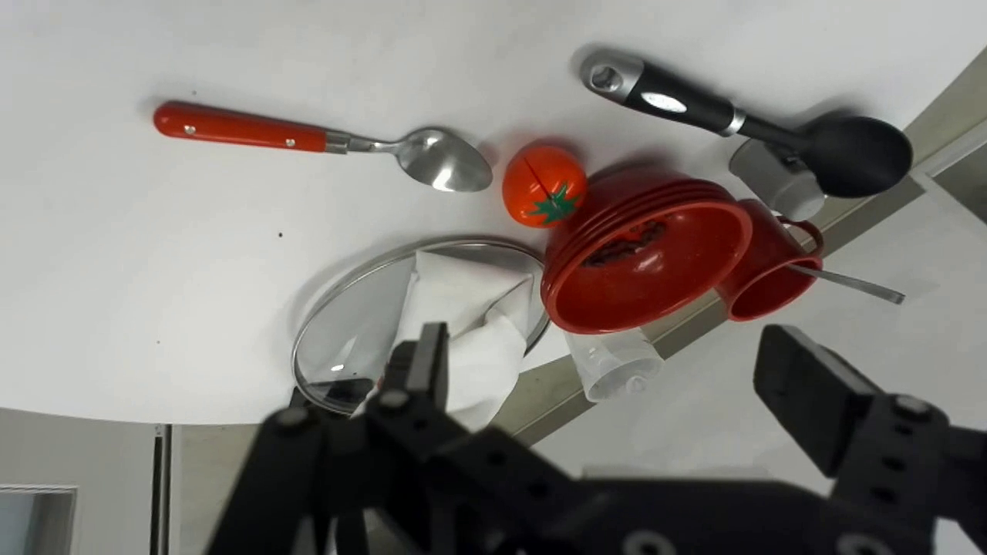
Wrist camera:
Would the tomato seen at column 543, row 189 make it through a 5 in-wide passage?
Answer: yes
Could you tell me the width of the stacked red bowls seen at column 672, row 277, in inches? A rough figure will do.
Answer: 6
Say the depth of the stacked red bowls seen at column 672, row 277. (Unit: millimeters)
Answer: 484
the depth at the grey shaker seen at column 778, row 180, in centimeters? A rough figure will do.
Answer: 43
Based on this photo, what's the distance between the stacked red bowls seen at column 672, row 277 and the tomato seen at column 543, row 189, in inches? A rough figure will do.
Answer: 7
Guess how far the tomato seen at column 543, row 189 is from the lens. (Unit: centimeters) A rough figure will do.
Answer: 37
